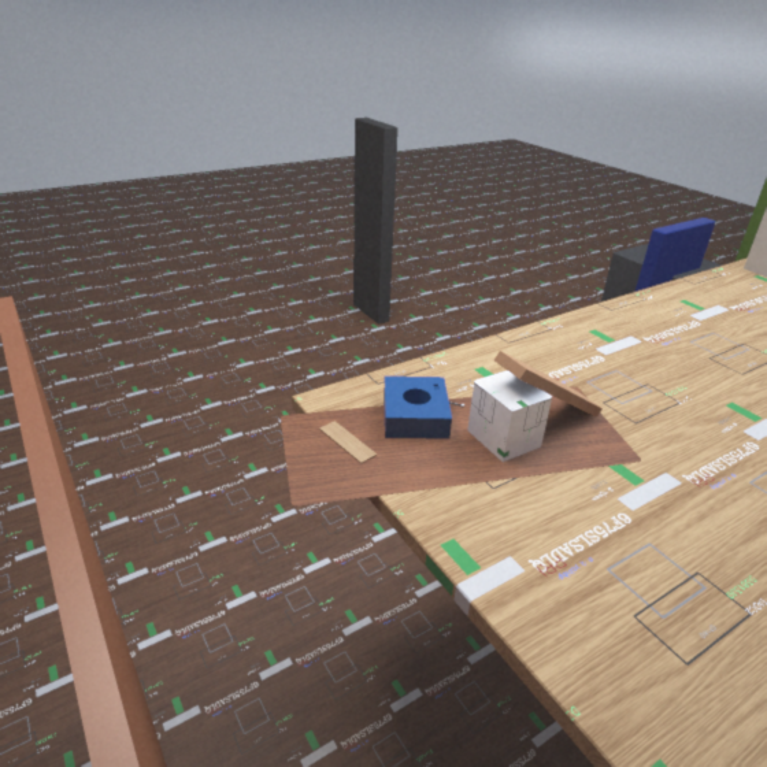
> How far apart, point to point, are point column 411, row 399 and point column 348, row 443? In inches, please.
6 in
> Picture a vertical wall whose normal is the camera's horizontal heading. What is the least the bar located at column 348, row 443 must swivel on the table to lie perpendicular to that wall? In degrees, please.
42°
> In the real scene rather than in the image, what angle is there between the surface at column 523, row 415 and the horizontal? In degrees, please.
89°
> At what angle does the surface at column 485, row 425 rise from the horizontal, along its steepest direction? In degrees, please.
90°
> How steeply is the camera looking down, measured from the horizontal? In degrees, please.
33°
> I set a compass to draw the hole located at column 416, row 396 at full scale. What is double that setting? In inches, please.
2 in
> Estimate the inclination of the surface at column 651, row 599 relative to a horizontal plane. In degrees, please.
0°
